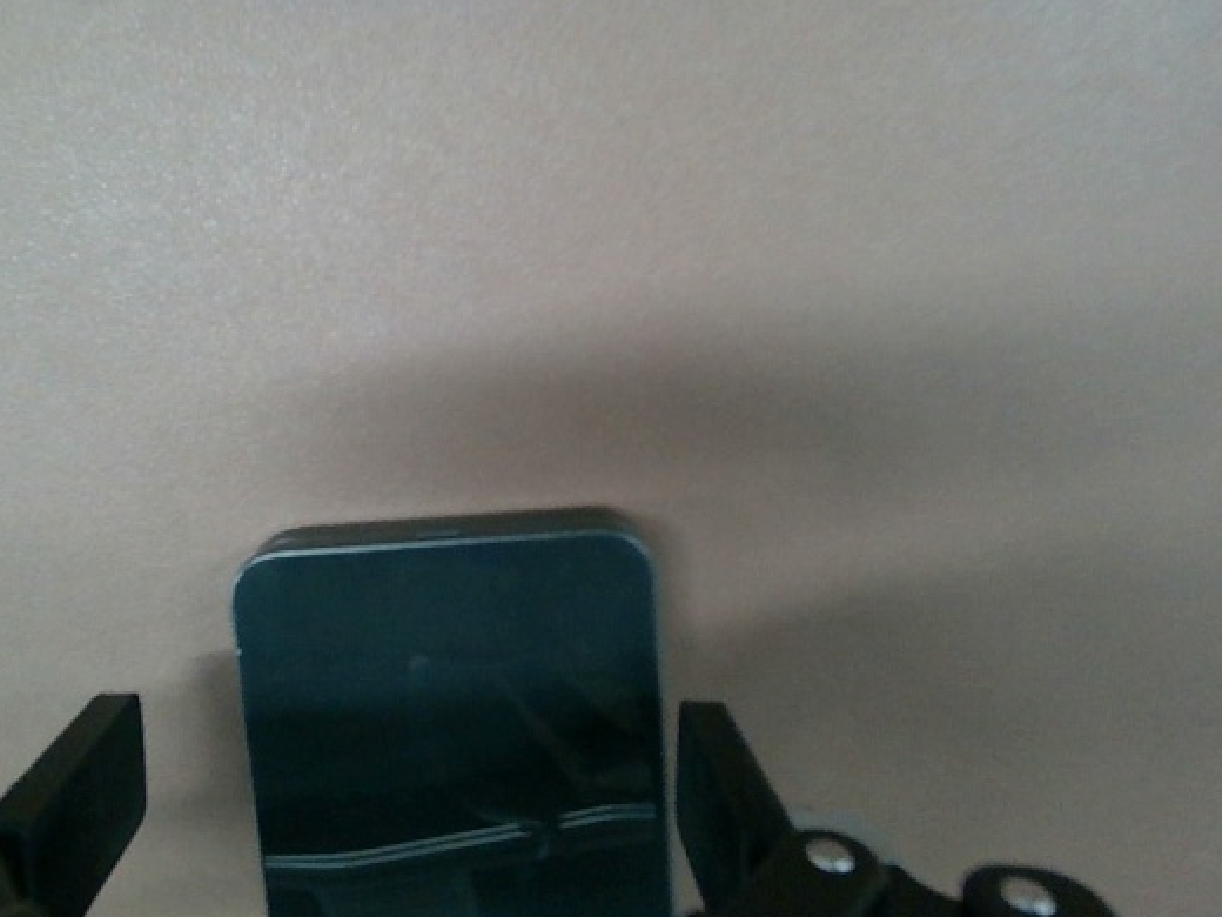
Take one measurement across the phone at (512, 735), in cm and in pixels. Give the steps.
Physical size: about 7.1 cm
Opposite edges: (249, 751), (662, 727)
Size in pixels = sqrt((662 - 249)^2 + (751 - 727)^2) = 414 px
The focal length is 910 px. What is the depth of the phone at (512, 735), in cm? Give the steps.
Depth = focal length * physical size / size in pixels = 910 * 7.1 / 414 = 15.6 cm
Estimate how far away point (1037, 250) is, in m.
0.16
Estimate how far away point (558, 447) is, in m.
0.17
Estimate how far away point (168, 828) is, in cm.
17.4
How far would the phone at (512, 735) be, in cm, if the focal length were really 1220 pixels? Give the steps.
Depth = focal length * physical size / size in pixels = 1220 * 7.1 / 414 = 20.9 cm
